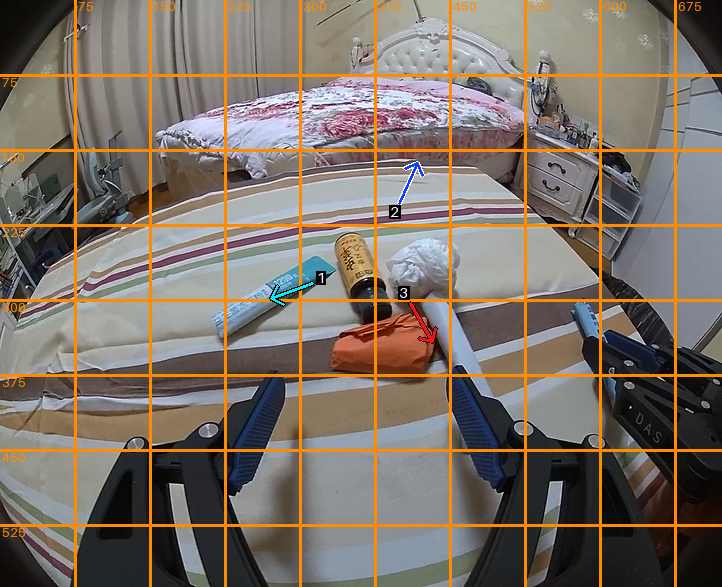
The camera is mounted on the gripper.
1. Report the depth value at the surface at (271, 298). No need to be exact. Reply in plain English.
Approximately 7 inches.
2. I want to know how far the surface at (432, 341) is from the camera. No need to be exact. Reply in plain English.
Somewhere near 6 inches.
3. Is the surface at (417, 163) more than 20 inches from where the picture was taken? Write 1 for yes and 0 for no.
0
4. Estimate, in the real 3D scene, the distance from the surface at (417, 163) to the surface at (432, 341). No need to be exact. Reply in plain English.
Best guess: 12 inches.
